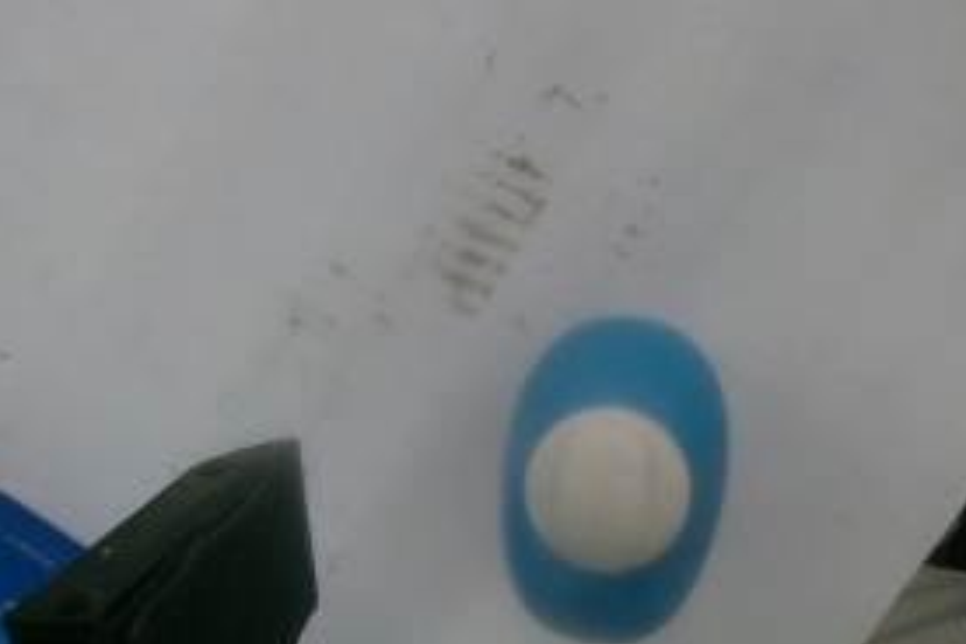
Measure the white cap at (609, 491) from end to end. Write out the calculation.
Real size ~ 3.2 cm
Endpoints: (609, 407), (609, 572)
Size in the image = 572 - 407 = 165 px
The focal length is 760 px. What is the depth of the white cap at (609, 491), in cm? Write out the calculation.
Depth = focal length * real size / size in the image = 760 * 3.2 / 165 = 14.7 cm
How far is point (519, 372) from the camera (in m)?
0.337
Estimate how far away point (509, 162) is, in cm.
32.9
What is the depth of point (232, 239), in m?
0.345
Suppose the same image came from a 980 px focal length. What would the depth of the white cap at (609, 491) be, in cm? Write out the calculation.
Depth = focal length * real size / size in the image = 980 * 3.2 / 165 = 19.0 cm
